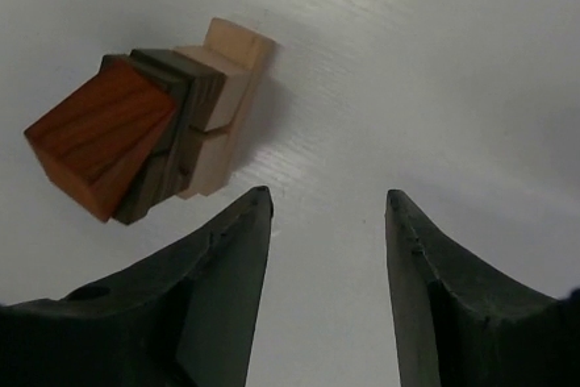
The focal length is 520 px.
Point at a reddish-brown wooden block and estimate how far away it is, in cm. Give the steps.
Pixel: (95, 138)
Endpoints: (58, 185), (143, 78)
Size in pixels = √((143 − 58)² + (185 − 78)²) = 137 px
Real size ≈ 4.9 cm
Depth = focal length × real size ÷ size in pixels = 520 × 4.9 ÷ 137 = 18.6 cm
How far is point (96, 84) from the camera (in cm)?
18.3
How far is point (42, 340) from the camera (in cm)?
4.4
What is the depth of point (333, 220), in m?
0.280
